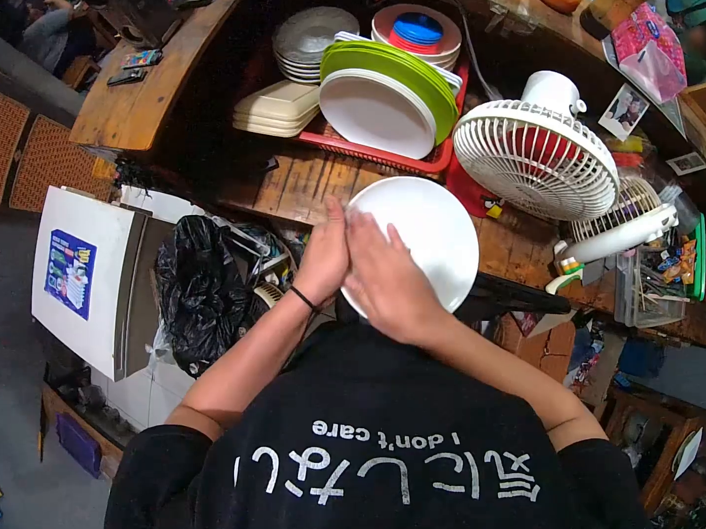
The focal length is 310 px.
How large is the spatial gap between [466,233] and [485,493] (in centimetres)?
33.4

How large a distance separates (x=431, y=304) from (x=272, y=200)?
0.360 meters

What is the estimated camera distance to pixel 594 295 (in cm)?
55.2

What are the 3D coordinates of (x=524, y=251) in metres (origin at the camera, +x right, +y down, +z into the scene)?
(0.349, -0.028, 0.551)

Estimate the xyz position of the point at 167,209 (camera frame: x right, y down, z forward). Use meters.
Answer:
(-1.171, -0.346, 1.631)

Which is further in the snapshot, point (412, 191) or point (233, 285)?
point (233, 285)

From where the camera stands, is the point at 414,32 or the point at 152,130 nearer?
the point at 152,130

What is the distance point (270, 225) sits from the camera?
890 millimetres

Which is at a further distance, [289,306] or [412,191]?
[412,191]

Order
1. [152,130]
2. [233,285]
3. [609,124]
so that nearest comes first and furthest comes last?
[152,130] < [609,124] < [233,285]

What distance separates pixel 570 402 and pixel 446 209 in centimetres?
31.2

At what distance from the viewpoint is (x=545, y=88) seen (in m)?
0.282

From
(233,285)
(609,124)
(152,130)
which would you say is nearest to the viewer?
(152,130)

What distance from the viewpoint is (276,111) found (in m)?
0.413

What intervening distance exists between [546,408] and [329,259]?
31.1 cm

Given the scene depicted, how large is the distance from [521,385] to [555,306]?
352mm

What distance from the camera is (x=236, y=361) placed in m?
0.337

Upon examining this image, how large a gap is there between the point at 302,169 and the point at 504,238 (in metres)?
0.417

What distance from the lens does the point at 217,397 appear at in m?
0.333

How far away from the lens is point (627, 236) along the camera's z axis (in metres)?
0.333

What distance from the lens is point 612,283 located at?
21.41 inches

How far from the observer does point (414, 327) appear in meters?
0.345

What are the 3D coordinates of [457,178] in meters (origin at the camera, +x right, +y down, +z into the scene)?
(0.191, -0.161, 0.523)
